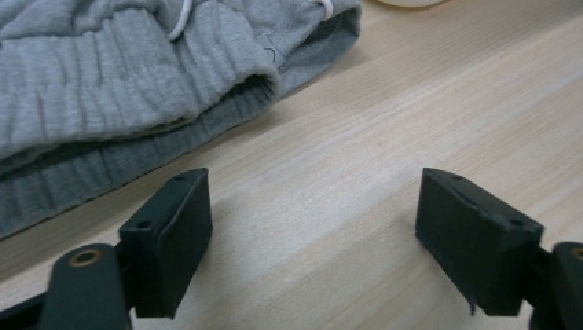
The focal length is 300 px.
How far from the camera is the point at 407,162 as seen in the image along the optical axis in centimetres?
12.0

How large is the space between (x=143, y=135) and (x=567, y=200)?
0.528 feet

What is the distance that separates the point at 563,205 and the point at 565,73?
0.076 meters

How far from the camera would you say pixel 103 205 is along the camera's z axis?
109mm

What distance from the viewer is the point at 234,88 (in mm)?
122

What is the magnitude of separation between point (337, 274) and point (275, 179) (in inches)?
1.62

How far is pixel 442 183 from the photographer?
0.259 ft

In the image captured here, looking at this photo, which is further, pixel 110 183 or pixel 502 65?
pixel 502 65

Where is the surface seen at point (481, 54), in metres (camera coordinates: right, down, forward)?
(0.097, -0.057, 0.152)

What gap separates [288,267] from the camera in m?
0.100

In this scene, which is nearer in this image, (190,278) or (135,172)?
(190,278)

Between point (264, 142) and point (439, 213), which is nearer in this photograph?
point (439, 213)

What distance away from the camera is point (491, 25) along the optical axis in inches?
6.40

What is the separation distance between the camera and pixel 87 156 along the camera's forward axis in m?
0.103

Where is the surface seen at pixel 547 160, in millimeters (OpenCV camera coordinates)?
(106, -2, 122)

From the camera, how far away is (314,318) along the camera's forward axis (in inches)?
3.66

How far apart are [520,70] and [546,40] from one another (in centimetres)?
3.2

